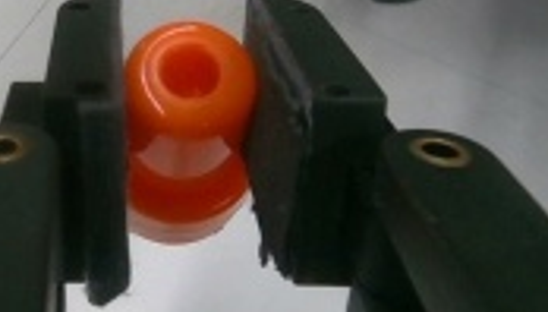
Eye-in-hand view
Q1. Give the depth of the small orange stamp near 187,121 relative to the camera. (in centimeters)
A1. Roughly 10.0 centimeters from the viewpoint.

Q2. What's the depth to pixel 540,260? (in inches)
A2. 2.7 inches, roughly.

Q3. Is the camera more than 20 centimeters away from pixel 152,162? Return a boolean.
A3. false

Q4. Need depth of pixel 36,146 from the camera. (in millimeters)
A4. Its depth is about 75 millimeters.

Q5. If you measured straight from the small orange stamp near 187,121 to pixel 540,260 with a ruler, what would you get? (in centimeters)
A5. Best guess: 5.0 centimeters.

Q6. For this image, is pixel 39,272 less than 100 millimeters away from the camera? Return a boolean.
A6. true

